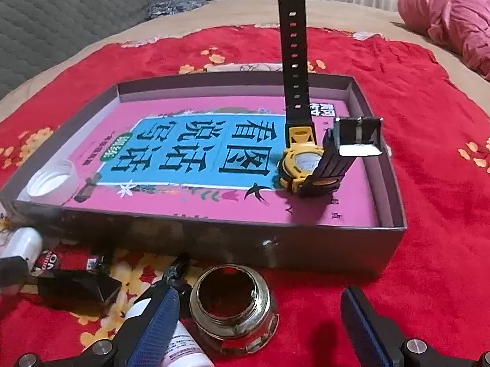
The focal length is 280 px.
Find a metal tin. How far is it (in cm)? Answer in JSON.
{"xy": [233, 303], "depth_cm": 11.6}
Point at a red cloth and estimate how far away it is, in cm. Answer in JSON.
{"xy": [479, 274], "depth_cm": 14.2}
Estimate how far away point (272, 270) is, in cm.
15.7
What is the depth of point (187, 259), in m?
0.16
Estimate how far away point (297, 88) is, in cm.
18.7
